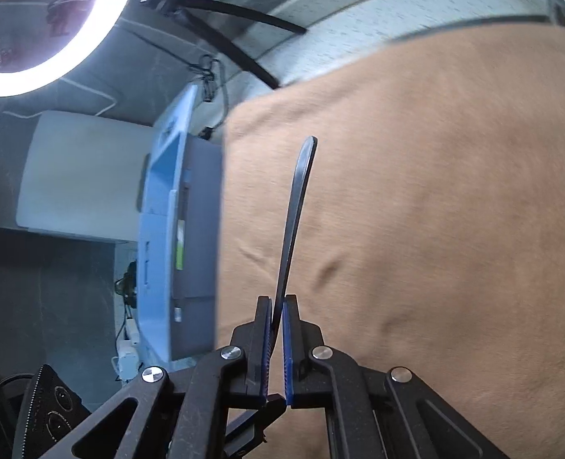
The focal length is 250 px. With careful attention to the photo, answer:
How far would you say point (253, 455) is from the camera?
18.1 cm

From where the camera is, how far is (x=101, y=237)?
460 mm

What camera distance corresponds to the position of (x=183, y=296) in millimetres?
238

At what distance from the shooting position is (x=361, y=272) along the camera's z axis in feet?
0.482

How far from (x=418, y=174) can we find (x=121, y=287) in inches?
29.97

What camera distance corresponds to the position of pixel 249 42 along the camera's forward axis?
0.297m

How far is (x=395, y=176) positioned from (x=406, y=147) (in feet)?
0.064

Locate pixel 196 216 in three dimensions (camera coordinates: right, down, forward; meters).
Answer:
(-0.090, -0.014, 0.255)

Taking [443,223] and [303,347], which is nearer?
[303,347]

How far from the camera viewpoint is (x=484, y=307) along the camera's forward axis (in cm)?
9.2

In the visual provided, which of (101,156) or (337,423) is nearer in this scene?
(337,423)

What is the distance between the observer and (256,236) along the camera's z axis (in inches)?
8.47

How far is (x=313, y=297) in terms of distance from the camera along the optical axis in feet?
0.553

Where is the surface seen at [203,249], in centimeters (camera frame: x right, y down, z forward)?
(-8.3, 2.1, 25.8)

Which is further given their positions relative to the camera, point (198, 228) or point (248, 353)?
point (198, 228)

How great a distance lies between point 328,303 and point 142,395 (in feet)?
0.418

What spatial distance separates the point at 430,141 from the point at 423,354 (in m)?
0.119

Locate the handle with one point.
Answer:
(296, 207)
